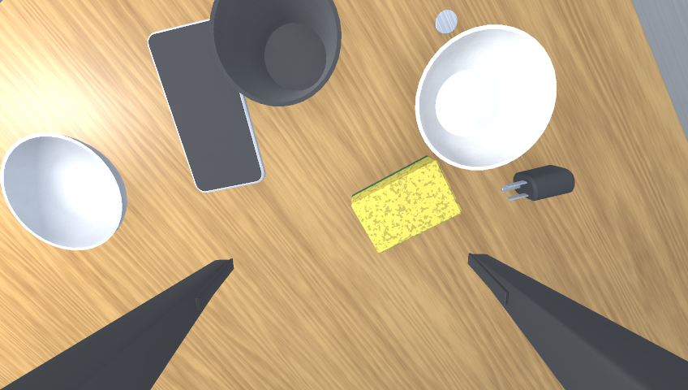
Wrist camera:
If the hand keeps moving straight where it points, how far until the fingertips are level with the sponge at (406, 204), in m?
0.140

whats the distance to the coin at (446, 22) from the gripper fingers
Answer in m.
0.239

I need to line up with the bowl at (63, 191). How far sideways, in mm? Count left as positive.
299

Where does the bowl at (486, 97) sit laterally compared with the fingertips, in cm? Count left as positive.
-12.8

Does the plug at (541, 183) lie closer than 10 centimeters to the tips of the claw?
no

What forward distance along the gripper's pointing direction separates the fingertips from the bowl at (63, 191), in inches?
7.0

